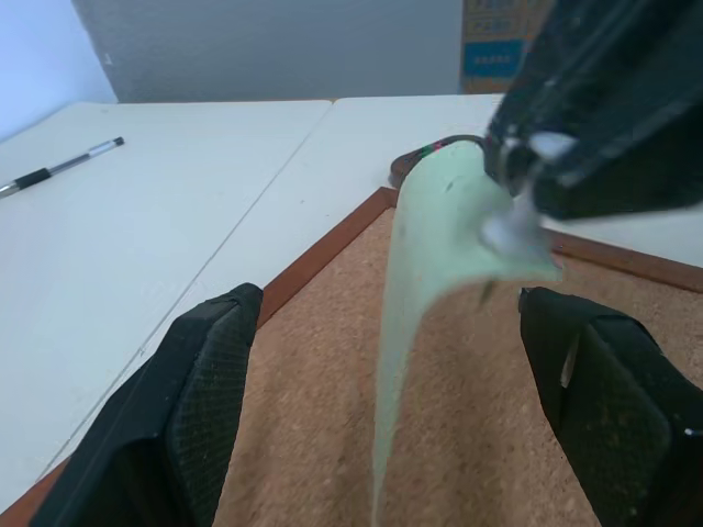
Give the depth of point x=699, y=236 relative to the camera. 233mm
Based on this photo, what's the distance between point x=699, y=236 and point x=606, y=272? 67mm
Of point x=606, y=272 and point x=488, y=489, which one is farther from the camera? point x=606, y=272
